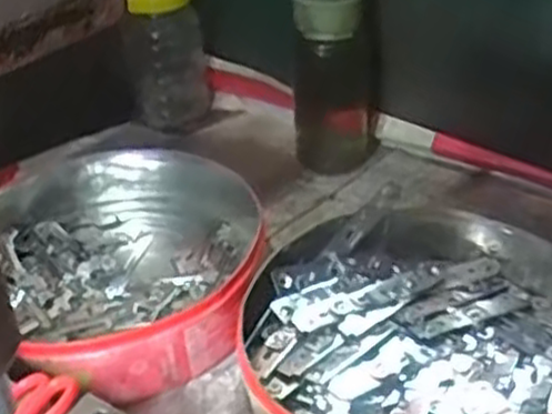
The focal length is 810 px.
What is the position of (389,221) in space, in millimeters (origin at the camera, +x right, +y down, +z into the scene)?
(95, 12, 673)

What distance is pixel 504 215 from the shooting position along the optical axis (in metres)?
0.766

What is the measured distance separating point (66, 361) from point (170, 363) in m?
0.072

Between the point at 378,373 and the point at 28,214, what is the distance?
1.178 feet

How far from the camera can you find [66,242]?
71.2 centimetres

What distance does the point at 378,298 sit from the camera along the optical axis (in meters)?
0.597

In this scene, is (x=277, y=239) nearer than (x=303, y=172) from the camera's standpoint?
Yes

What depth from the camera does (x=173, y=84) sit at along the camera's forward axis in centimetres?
87.5

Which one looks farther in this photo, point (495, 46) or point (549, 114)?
point (549, 114)

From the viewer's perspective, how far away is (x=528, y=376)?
1.799 ft

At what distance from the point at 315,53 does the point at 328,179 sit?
0.133 meters

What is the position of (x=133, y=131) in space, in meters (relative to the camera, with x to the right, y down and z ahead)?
(-0.155, -0.082, 0.884)

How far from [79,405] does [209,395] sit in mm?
174

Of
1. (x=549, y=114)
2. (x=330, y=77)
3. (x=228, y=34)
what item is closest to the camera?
(x=330, y=77)

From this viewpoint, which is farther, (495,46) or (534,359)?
(495,46)

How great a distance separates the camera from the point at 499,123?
917mm

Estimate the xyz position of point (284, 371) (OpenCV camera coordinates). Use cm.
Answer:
(0.6, 11.1, 54.5)

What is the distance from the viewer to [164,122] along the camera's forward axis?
2.896 feet

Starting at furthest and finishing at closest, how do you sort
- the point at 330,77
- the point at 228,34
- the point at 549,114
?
the point at 228,34, the point at 549,114, the point at 330,77

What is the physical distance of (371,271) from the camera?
2.064 feet

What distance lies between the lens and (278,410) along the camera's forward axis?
48.3cm

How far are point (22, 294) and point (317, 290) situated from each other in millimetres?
239

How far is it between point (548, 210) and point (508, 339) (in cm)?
20.3
